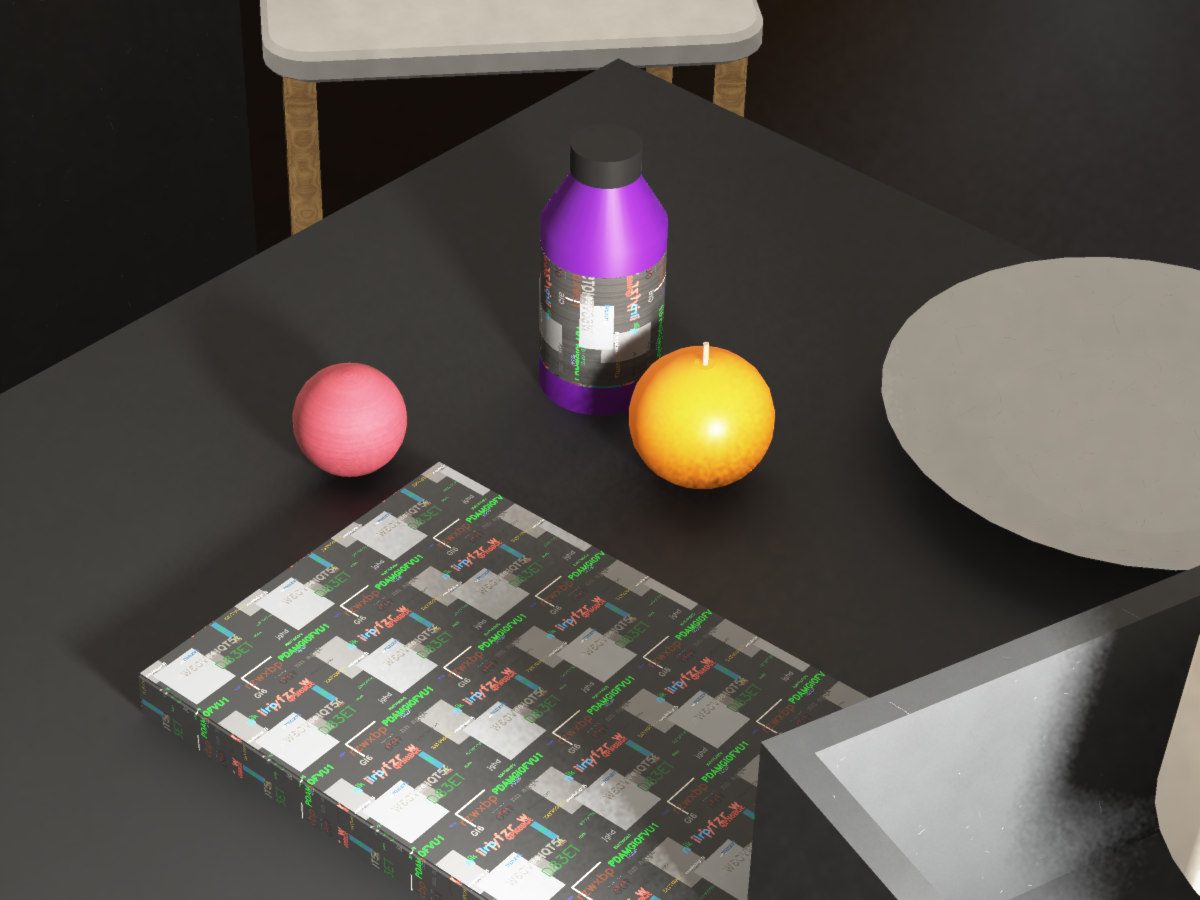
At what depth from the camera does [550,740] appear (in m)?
0.95

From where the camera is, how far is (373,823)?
91.6 centimetres

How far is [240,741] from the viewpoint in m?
0.95

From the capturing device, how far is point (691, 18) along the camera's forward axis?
2.29 m

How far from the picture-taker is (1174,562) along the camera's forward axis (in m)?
1.03

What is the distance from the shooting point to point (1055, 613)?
104.1 cm

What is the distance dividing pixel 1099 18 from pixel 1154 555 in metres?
2.32

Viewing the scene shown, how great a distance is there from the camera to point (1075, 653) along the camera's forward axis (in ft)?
2.79

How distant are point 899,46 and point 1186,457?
2.13 m

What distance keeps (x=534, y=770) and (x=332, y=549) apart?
0.14 metres

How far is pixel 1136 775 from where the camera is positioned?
3.001 feet

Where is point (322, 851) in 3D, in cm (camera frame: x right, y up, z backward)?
(-9.9, -14.4, -93.2)

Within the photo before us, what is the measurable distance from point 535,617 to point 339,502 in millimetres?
125

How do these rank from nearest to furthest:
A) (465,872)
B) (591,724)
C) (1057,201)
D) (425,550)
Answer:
(465,872) → (591,724) → (425,550) → (1057,201)

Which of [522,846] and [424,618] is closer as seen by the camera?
[522,846]

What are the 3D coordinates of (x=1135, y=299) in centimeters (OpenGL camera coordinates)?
(24.4, 6.9, -118.7)

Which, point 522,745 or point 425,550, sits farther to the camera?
point 425,550

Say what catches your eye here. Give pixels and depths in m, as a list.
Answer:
- bottle [601, 275]: 1.090 m
- book [494, 706]: 0.964 m
